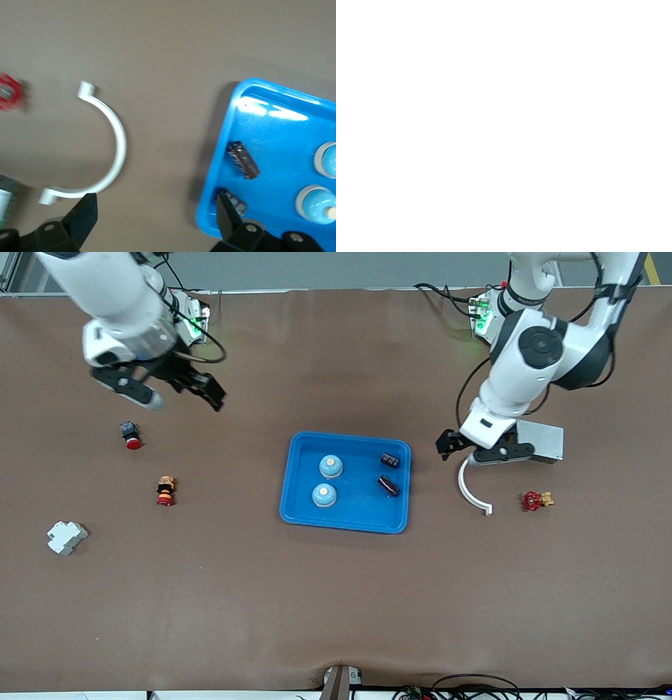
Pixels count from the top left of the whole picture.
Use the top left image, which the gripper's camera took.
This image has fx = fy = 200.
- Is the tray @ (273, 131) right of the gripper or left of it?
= right
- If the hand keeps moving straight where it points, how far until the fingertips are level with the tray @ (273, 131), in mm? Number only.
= 194
